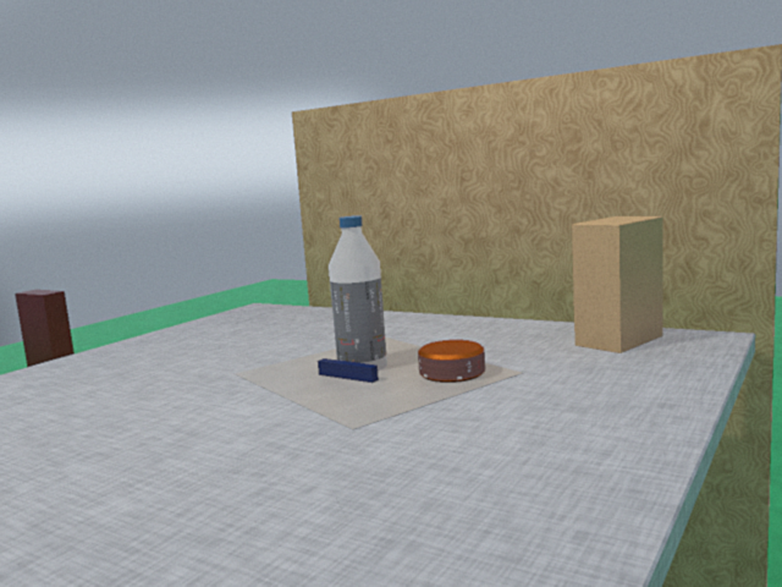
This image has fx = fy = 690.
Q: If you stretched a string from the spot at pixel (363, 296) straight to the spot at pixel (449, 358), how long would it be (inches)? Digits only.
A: 5.6
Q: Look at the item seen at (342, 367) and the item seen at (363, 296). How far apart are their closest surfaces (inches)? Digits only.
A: 0.4
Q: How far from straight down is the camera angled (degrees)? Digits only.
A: 80
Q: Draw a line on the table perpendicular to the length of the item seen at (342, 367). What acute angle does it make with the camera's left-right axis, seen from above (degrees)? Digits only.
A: 54
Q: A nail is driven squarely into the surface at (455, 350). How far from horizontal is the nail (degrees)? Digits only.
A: 89
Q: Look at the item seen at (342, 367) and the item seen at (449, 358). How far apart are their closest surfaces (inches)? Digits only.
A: 2.1
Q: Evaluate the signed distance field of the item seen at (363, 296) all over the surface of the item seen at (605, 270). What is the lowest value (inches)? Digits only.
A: 10.5
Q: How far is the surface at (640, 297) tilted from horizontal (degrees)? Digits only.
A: 90
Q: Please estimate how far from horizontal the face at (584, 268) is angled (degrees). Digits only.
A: 90
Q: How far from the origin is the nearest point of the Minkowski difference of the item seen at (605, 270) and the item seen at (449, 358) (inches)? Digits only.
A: 6.4
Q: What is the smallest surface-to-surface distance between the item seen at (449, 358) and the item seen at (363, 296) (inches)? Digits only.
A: 2.2
